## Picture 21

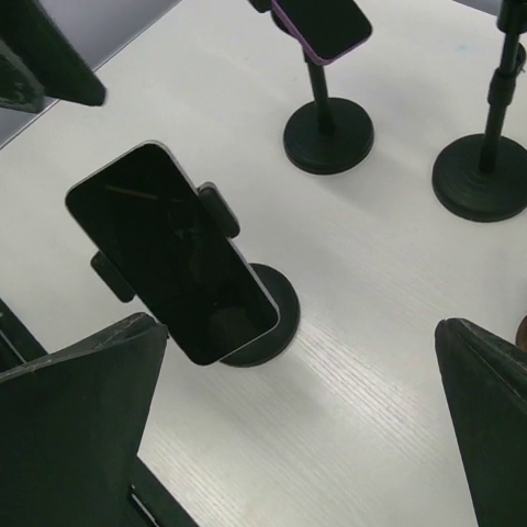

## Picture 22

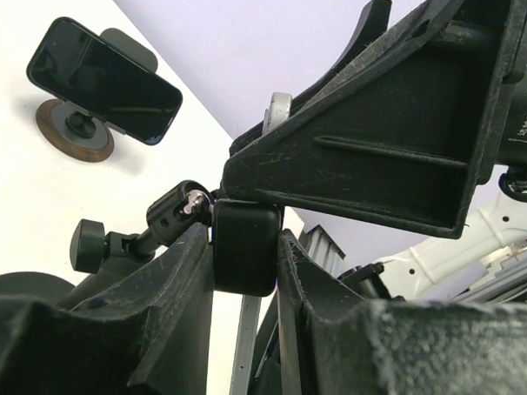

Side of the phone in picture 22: left.
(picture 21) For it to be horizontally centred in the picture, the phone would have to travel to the right.
